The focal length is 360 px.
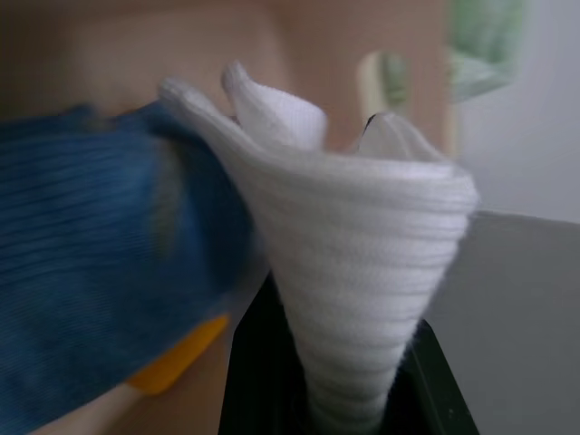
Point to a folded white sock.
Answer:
(353,255)

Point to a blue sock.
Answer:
(91, 227)

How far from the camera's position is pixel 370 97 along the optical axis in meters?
0.228

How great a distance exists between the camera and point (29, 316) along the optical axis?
92 millimetres

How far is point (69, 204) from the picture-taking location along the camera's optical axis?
93mm

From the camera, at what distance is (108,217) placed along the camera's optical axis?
97 mm

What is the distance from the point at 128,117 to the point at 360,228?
0.343 ft

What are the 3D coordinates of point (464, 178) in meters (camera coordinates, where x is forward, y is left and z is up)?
(0.066, -0.033, 0.007)

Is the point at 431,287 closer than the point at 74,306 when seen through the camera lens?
Yes

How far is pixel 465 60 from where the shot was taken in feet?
1.110

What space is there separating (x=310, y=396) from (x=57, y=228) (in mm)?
77

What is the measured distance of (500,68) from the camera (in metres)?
0.366

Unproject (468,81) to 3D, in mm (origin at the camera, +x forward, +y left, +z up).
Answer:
(340, -176, 133)

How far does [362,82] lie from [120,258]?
0.181 meters

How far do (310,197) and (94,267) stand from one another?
69 millimetres

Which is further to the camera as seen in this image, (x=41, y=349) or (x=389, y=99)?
(x=389, y=99)

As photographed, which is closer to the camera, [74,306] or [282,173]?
[282,173]

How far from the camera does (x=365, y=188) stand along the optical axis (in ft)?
0.202

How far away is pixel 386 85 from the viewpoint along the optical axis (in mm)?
222
